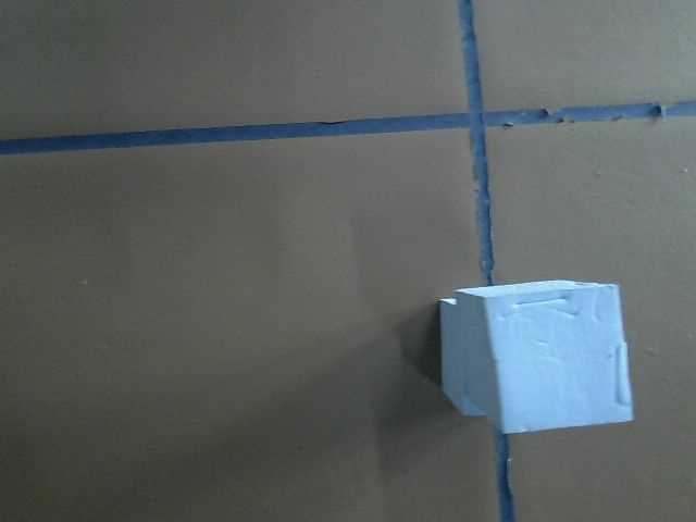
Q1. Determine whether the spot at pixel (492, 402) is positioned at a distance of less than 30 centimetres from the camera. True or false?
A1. true

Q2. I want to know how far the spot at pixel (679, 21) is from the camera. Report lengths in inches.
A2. roughly 13.5 inches

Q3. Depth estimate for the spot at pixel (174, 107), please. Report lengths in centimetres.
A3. roughly 33.7 centimetres

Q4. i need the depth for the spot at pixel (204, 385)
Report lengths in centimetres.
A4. roughly 33.8 centimetres

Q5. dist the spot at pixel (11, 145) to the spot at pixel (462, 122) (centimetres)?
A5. roughly 30.2 centimetres

